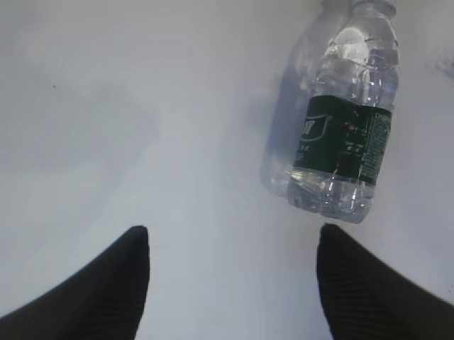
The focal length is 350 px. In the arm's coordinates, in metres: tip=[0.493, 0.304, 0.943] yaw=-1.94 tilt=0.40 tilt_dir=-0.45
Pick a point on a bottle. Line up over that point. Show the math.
Bottle: pixel (347, 123)
Spot straight below the gripper: (223, 203)
Gap right in the picture ~ 0.083 m
Gap up in the picture ~ 0.060 m
Picture right, in the arm's axes = (cos(yaw), sin(yaw)) = (cos(-1.94), sin(-1.94)) = (-0.361, -0.933)
Picture up, in the arm's axes = (-sin(yaw), cos(yaw)) = (0.933, -0.361)
Move = gap right * picture right + gap up * picture up = 0.083 * (-0.361, -0.933) + 0.060 * (0.933, -0.361) = (0.026, -0.099) m
New position = tip + move = (0.493, 0.304) + (0.026, -0.099) = (0.519, 0.205) m
Distance to move = sqrt(0.026**2 + (-0.099)**2) = 0.102 m
Lined up to begin with (within 0.02 m)? 0.102 >= 0.02, so no
